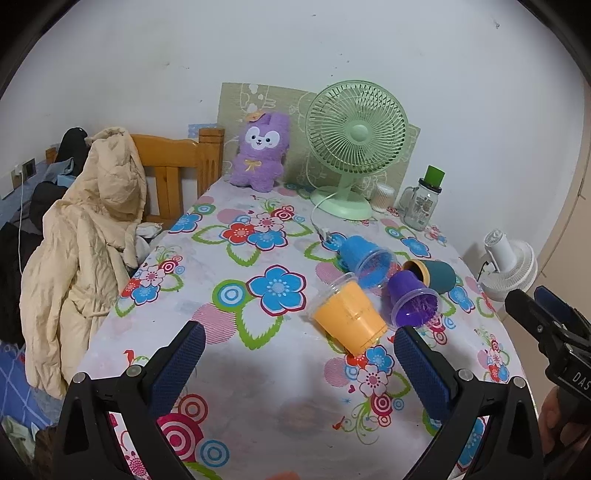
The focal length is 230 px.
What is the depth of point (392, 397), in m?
0.210
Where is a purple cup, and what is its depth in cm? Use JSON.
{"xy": [421, 309], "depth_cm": 30.7}
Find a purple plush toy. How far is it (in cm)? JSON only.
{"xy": [257, 165], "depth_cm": 53.6}
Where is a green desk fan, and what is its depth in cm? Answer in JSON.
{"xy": [355, 122], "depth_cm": 37.2}
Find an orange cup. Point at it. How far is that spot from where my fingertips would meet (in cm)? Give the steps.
Where the fingertips would meet: pixel (297, 317), depth ≈ 13.1 cm
Orange cup: pixel (343, 310), depth ≈ 23.4 cm
Forward = object depth − fingertip depth = 23.4 − 13.1 = 10.3 cm
Right of the fingertips ≈ 4.9 cm
Down from the fingertips ≈ 2.1 cm
Total distance = √(forward² + right² + down²) = √(10.3² + 4.9² + 2.1²) = 11.6 cm
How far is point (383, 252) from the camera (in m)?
0.319
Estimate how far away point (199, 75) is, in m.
0.453
